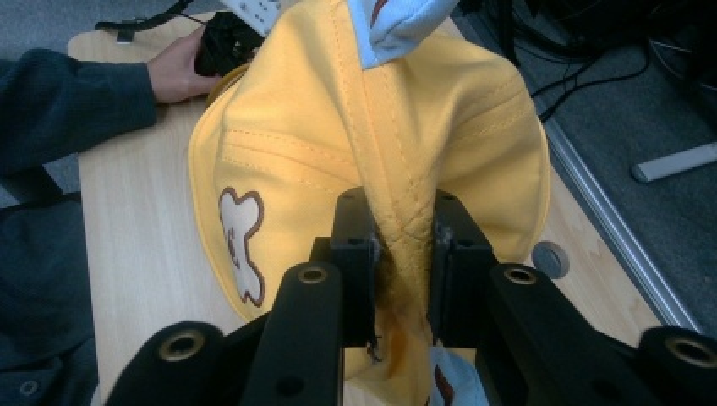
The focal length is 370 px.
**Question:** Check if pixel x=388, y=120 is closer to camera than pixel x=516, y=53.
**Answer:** Yes.

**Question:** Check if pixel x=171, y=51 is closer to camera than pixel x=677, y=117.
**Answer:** Yes.

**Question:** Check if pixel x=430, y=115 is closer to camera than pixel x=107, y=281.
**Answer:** Yes.

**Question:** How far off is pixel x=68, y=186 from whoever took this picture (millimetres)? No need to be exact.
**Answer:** 1046 mm.

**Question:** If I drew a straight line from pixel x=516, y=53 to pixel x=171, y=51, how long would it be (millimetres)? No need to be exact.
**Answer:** 1425 mm.

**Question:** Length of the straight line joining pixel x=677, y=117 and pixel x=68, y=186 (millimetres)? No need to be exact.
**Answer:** 2142 mm.

